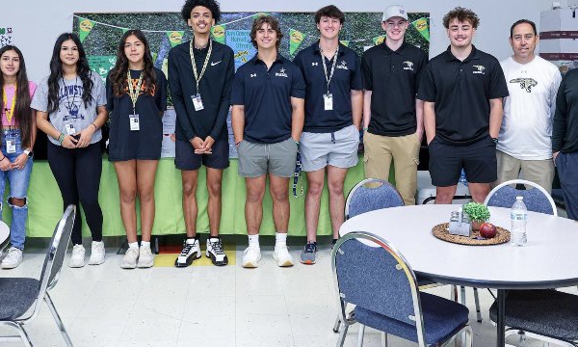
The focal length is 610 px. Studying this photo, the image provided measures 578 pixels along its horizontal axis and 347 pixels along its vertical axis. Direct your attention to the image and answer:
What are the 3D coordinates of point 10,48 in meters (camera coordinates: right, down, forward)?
(-1.92, -0.86, 4.10)

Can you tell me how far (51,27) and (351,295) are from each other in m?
4.93

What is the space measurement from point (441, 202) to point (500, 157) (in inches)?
19.8

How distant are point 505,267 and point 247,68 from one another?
2.48 metres

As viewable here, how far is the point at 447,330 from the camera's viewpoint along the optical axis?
2.33 metres

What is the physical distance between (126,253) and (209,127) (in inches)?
43.8

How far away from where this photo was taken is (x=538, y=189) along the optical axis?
3.25m

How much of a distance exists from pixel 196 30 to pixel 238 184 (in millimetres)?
1191

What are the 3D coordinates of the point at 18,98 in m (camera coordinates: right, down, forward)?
(-1.87, -0.52, 4.13)

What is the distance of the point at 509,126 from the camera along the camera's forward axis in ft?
13.6

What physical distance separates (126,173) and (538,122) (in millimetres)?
2824

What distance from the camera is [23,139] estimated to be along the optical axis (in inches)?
166

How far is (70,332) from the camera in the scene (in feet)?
10.8

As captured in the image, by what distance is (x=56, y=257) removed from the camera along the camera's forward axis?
2.56m

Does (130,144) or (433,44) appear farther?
(433,44)

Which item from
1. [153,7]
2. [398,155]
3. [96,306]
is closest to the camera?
[96,306]

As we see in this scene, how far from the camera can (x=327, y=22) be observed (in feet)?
13.8

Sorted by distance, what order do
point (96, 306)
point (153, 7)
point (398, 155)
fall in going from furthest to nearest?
point (153, 7)
point (398, 155)
point (96, 306)

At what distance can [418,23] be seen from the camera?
20.4 ft

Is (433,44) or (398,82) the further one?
(433,44)

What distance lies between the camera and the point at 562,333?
2332 millimetres

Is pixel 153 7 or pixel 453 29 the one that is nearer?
pixel 453 29

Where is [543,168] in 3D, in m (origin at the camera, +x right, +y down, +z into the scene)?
(1.69, -0.04, 4.13)
